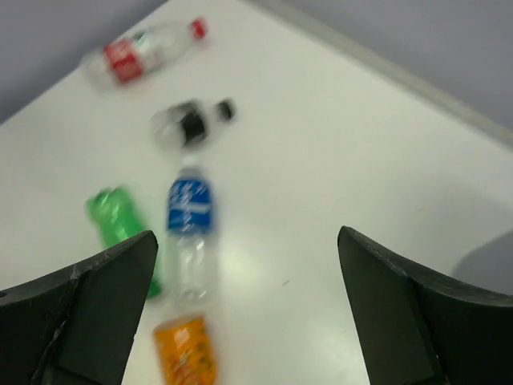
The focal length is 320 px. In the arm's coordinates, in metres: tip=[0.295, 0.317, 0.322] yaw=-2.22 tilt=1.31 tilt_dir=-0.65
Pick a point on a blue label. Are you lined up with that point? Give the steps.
Blue label: at (189, 208)
Where the gripper would land if lowered straight down: (256, 305)
Error right in the picture ≈ -0.090 m
Error up in the picture ≈ 0.124 m
Picture right, in the arm's axes = (cos(yaw), sin(yaw)) = (cos(-2.22), sin(-2.22)) = (-0.605, -0.797)
Picture up, in the arm's axes = (-sin(yaw), cos(yaw)) = (0.797, -0.605)
Move = error right × picture right + error up × picture up = -0.090 × (-0.605, -0.797) + 0.124 × (0.797, -0.605) = (0.153, -0.003) m
New position = tip + move = (0.295, 0.317) + (0.153, -0.003) = (0.448, 0.314) m
Distance to move = √(0.153² + (-0.003)²) = 0.153 m
Lined up (within 0.02 m)? 0.153 ≥ 0.02, so no
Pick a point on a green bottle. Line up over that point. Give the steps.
Green bottle: at (111, 208)
Where the gripper would land if lowered straight down: (256, 305)
Error right in the picture ≈ -0.201 m
Error up in the picture ≈ 0.125 m
Picture right, in the arm's axes = (cos(yaw), sin(yaw)) = (cos(-2.22), sin(-2.22)) = (-0.605, -0.797)
Picture up, in the arm's axes = (-sin(yaw), cos(yaw)) = (0.797, -0.605)
Move = error right × picture right + error up × picture up = -0.201 × (-0.605, -0.797) + 0.125 × (0.797, -0.605) = (0.221, 0.085) m
New position = tip + move = (0.295, 0.317) + (0.221, 0.085) = (0.516, 0.402) m
Distance to move = √(0.221² + 0.085²) = 0.237 m
Lined up before the move (within 0.02 m)? 0.237 ≥ 0.02, so no
